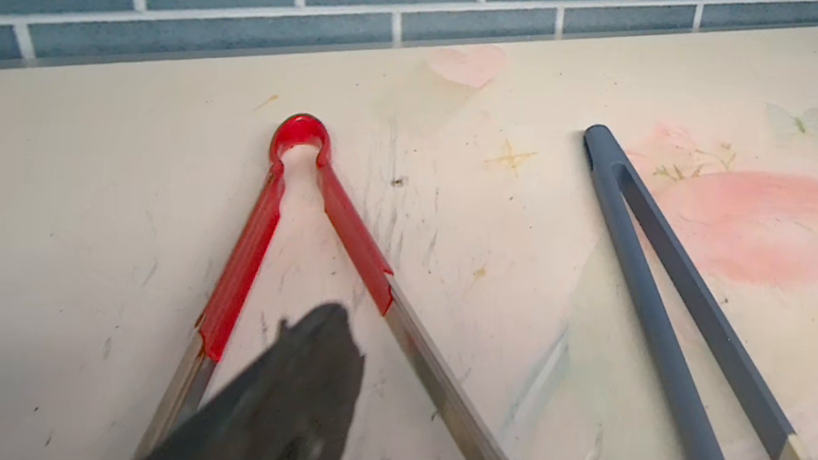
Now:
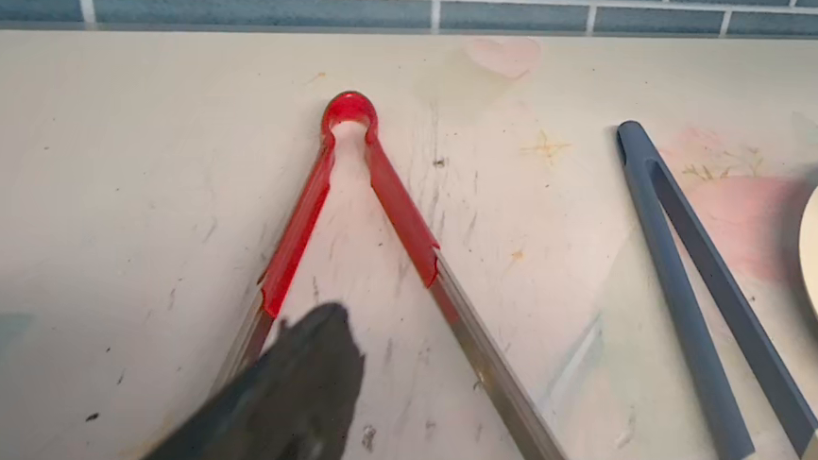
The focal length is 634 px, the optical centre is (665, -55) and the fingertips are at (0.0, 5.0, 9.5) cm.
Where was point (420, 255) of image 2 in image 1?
[374, 281]
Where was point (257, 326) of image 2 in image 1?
[196, 371]
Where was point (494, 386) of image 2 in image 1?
[451, 415]
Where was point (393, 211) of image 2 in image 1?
[347, 236]
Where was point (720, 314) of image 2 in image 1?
[691, 319]
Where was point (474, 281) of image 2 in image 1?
[432, 305]
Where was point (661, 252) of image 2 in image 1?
[629, 259]
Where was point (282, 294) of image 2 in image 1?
[227, 333]
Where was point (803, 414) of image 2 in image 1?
[775, 419]
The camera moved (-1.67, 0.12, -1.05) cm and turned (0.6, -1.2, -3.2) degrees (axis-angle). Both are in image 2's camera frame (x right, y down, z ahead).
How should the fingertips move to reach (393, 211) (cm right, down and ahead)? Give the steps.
Match in image 1: (347, 236)
Lens distortion: small
Corrected for the turn = (347, 236) rotated by (-0.6, 1.2, 3.2) degrees = (346, 223)
Disparity in x = 346 - 393 = -47 px
Pixels from centre = 346 - 665 = -319 px
Depth = (focal length * move right - pixels from centre * move ahead) / disparity = (634 * (-1.67) - (-319) * (-1.05)) / (-47) = (-1058.78 - 334.95) / (-47) = -1393.73 / (-47) = 29.7 cm
Right of the camera ≈ -12.7 cm
Down from the camera ≈ 11.6 cm
From the fingertips = (right, down, depth) - fingertips = (-12.7, 11.6, 29.7) - (0.0, 5.0, 9.5) = (-12.7, 6.6, 20.2) cm
Between the fingers? no
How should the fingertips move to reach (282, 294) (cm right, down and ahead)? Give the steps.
Match in image 1: (227, 333)
Lens distortion: small
Corrected for the turn = (227, 333) rotated by (-0.6, 1.2, 3.2) degrees = (223, 312)
Disparity in x = 223 - 282 = -59 px
Pixels from centre = 223 - 665 = -442 px
Depth = (focal length * move right - pixels from centre * move ahead) / disparity = (634 * (-1.67) - (-442) * (-1.05)) / (-59) = (-1058.78 - 464.1) / (-59) = -1522.88 / (-59) = 25.8 cm
Right of the camera ≈ -15.5 cm
Down from the camera ≈ 13.2 cm
From the fingertips = (right, down, depth) - fingertips = (-15.5, 13.2, 25.8) - (0.0, 5.0, 9.5) = (-15.5, 8.2, 16.3) cm
Between the fingers? no
